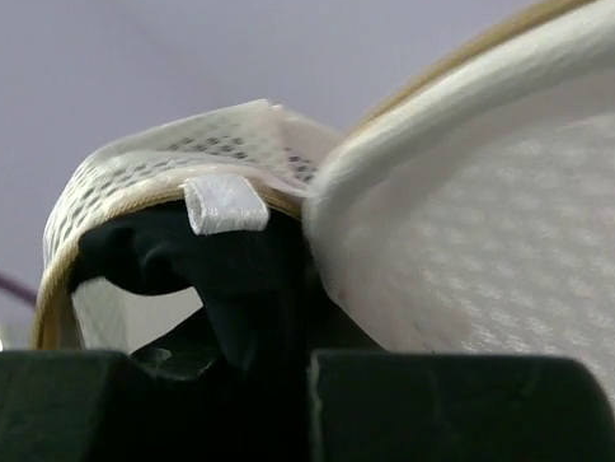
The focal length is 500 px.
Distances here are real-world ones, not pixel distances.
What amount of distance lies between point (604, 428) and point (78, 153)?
30.63 inches

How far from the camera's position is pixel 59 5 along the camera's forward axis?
73.6 centimetres

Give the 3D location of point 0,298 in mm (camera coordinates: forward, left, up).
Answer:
(616, 383, -84)

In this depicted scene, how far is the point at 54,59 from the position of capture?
0.716 meters

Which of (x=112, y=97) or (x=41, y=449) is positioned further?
(x=112, y=97)

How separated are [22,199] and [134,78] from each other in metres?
0.267

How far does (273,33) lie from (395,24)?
0.183m

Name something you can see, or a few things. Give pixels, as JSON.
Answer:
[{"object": "white piping", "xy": [493, 80]}]

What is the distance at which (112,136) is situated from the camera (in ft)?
2.467

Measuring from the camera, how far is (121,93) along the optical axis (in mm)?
774

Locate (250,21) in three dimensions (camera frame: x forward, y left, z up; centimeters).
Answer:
(69.5, 8.1, 29.9)

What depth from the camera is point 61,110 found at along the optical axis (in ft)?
2.332

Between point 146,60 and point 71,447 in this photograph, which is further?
point 146,60

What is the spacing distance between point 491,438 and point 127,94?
838 mm

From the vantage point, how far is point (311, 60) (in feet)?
2.314

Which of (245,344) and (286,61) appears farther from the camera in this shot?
(286,61)

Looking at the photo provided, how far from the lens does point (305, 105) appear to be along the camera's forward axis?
2.548 ft

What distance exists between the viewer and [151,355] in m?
0.076
